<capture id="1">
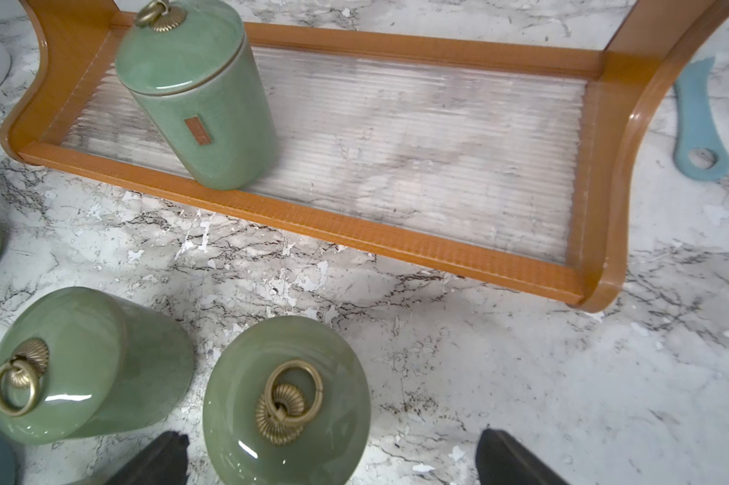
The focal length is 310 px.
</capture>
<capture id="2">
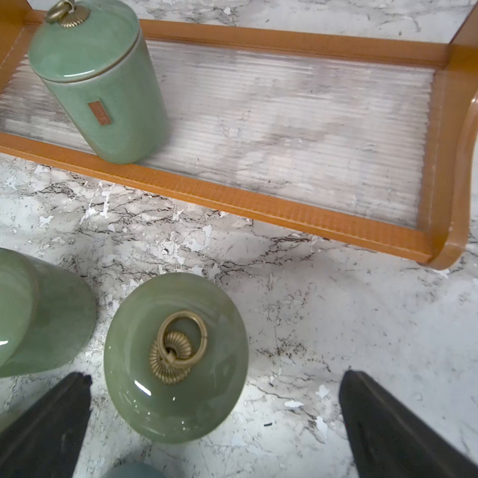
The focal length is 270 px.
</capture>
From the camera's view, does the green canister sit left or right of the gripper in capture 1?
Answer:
left
